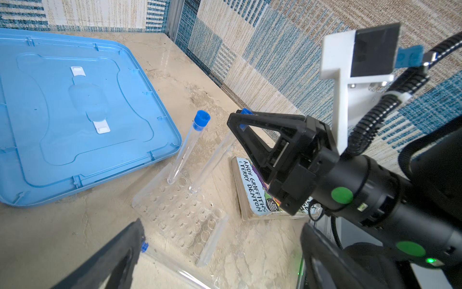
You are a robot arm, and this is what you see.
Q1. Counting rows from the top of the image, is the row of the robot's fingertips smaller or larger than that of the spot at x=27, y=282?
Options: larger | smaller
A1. smaller

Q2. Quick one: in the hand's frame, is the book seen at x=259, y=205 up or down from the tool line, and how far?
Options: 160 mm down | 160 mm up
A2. 160 mm down

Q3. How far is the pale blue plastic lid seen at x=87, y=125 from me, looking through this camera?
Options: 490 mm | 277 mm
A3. 277 mm

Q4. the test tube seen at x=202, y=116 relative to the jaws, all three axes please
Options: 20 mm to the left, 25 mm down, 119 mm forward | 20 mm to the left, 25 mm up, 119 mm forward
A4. 20 mm to the left, 25 mm up, 119 mm forward

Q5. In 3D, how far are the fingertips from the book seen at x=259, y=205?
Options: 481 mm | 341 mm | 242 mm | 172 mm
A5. 242 mm

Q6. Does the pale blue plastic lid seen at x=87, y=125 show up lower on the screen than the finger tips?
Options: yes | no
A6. no

